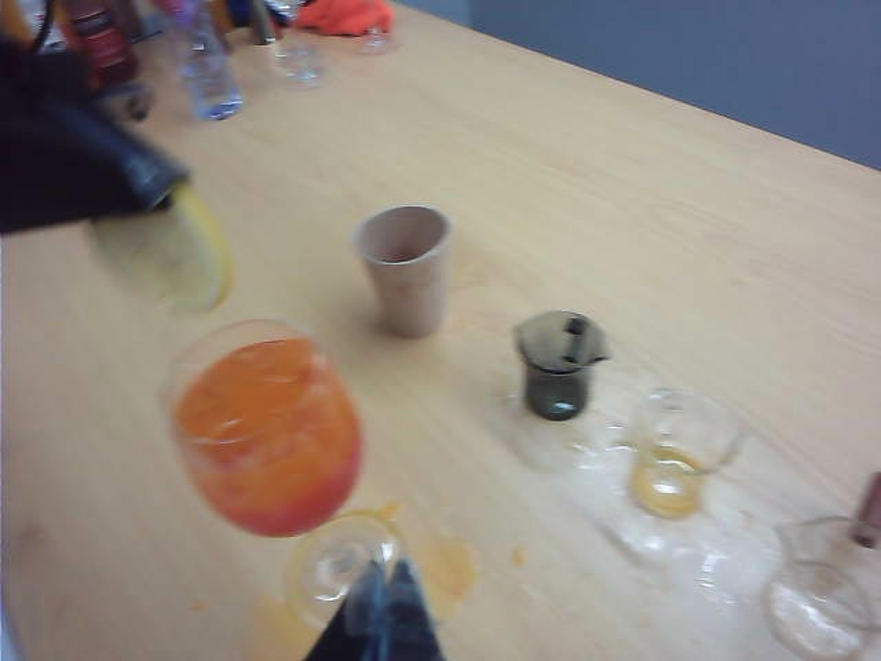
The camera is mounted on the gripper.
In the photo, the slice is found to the left of the gripper.
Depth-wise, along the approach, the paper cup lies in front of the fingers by 35.9 cm.
